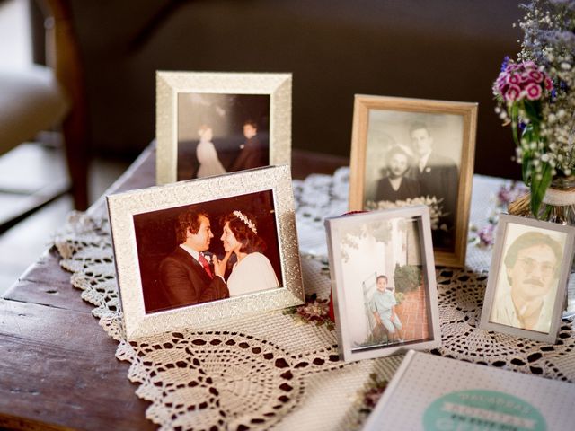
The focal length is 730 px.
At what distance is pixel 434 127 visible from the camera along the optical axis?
1142 millimetres

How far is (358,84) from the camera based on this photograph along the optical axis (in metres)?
2.29

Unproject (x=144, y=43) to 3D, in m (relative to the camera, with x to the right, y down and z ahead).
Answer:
(-0.48, -0.58, 2.44)

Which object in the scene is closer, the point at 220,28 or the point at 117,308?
the point at 117,308

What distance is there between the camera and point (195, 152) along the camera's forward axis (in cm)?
126

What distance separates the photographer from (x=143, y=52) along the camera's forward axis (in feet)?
8.06

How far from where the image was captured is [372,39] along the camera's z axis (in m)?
2.22

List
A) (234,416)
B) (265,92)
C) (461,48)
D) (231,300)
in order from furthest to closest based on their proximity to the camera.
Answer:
(461,48) → (265,92) → (231,300) → (234,416)

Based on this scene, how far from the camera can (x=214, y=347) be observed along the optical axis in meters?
0.98

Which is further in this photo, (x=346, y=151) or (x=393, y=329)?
(x=346, y=151)

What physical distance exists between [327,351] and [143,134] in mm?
1799

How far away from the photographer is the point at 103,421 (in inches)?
33.3

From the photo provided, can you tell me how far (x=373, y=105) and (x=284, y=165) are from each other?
0.71 ft

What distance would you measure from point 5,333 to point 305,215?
582mm

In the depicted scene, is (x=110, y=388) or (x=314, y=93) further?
(x=314, y=93)

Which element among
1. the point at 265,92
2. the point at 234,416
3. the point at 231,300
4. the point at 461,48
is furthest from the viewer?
the point at 461,48

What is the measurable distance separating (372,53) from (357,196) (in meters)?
1.15

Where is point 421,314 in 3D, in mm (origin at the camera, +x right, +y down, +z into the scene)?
(179, 132, 970)

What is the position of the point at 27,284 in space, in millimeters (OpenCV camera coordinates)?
(-400, 106, 1120)

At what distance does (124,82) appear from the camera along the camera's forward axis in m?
2.53

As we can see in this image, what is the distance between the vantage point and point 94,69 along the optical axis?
2535 millimetres

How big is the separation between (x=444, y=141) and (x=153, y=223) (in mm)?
474

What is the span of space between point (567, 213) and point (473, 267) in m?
0.21
